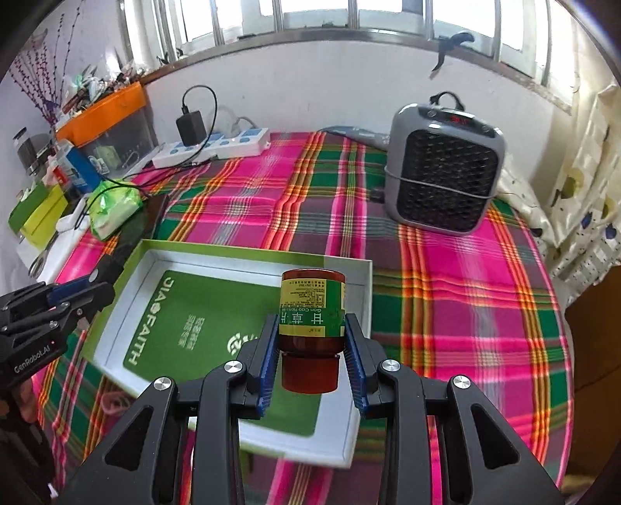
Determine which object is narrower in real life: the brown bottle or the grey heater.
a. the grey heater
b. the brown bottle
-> b.
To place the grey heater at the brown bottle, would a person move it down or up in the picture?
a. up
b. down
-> b.
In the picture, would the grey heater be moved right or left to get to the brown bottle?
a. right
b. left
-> b.
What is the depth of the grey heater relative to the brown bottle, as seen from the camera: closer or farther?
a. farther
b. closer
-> a.
